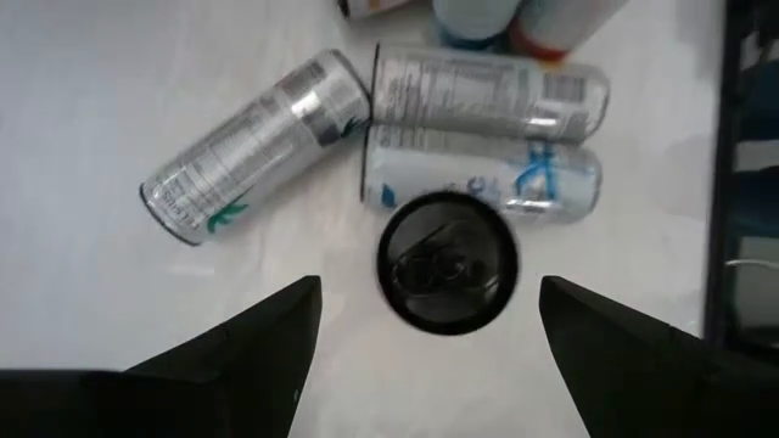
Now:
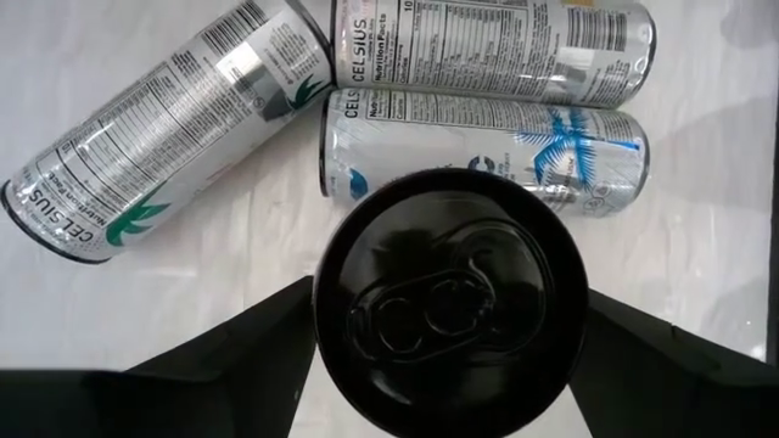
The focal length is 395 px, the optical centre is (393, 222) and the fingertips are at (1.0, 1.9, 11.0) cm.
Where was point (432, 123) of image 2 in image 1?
[443, 152]
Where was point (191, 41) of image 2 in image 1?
[274, 89]
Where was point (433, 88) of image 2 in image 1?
[445, 126]
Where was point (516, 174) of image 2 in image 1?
[502, 191]
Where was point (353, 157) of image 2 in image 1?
[385, 175]
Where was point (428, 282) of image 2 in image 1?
[434, 251]
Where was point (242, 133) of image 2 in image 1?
[305, 154]
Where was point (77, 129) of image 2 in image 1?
[193, 148]
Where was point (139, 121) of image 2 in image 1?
[235, 144]
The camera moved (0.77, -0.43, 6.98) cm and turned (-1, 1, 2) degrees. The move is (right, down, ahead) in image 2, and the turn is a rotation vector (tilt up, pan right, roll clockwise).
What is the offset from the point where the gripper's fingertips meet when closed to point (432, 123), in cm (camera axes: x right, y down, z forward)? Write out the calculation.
In image 1: (443, 152)
Lens distortion: small, but there's too little parallax to triangulate reliably
Depth by eye ≈ 17.4 cm
Right of the camera = (x - centre x) × depth / focal length = (432 - 393) × 17.4 / 395 = 1.7 cm
Down from the camera = (y - centre y) × depth / focal length = (123 - 222) × 17.4 / 395 = -4.4 cm
Offset = (right, down, depth) - fingertips = (1.7, -4.4, 17.4) - (1.0, 1.9, 11.0) = (0.7, -6.3, 6.4) cm
Between the fingers? no
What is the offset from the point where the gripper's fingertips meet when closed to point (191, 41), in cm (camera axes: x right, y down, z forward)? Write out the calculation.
In image 1: (274, 89)
Lens distortion: small
With the camera's turn undone = (274, 89) rotated by (1, -1, -2) degrees = (261, 85)
Parallax in x = 261 - 191 = 70 px
Pixels from centre = 261 - 393 = -132 px
Depth = (focal length × move right - pixels from centre × move ahead) / parallax = (395 × 0.77 - (-132) × 6.98) / 70 = (304.15 - (-921.36)) / 70 = 1225.51 / 70 = 17.5 cm
Right of the camera = (x - centre x) × depth / focal length = (191 - 393) × 17.5 / 395 = -8.9 cm
Down from the camera = (y - centre y) × depth / focal length = (41 - 222) × 17.5 / 395 = -8.0 cm
Offset = (right, down, depth) - fingertips = (-8.9, -8.0, 17.5) - (1.0, 1.9, 11.0) = (-9.9, -9.9, 6.5) cm
Between the fingers? no
